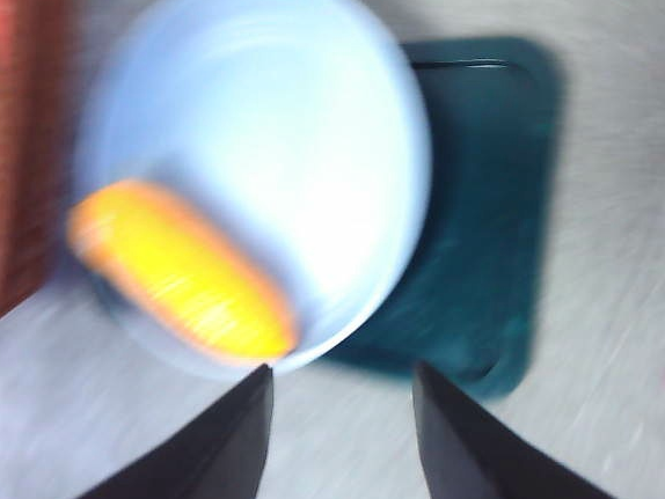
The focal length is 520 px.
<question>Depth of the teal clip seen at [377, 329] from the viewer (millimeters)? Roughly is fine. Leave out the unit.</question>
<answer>Not in view</answer>
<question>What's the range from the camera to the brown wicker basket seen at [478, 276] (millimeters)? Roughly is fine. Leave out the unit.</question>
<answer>Not in the image</answer>
<question>What is the Euclidean distance between point [486, 394] and point [473, 49] (millimeters)? Roughly is fine. Leave out the unit.</question>
<answer>156</answer>
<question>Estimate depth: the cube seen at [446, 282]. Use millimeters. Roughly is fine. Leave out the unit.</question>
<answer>Not in the image</answer>
<question>Locate the corn and estimate the distance from the camera (millimeters).</question>
<answer>[183, 273], 252 mm</answer>
